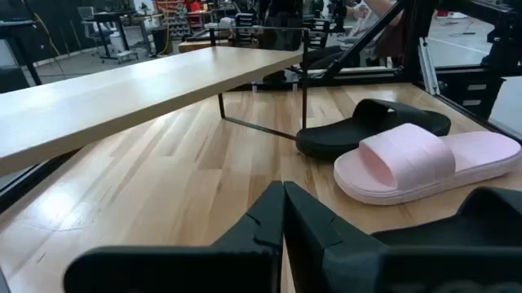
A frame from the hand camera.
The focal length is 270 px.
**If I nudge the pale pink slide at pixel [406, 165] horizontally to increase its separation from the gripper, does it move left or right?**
right

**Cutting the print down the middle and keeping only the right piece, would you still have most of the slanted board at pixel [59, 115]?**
no

